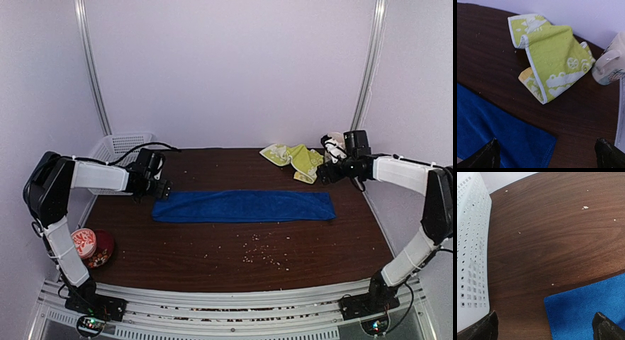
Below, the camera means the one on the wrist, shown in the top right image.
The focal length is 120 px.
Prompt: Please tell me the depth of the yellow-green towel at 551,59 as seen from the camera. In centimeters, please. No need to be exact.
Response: Estimated at 26 centimeters.

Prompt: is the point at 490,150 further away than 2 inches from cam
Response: Yep

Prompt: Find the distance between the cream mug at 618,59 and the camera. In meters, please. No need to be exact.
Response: 0.21 meters from the camera.

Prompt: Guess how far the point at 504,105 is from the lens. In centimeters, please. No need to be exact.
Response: The point at 504,105 sits about 24 centimeters away.

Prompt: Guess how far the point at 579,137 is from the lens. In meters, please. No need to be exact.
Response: 0.24 meters.

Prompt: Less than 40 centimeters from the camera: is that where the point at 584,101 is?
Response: Yep

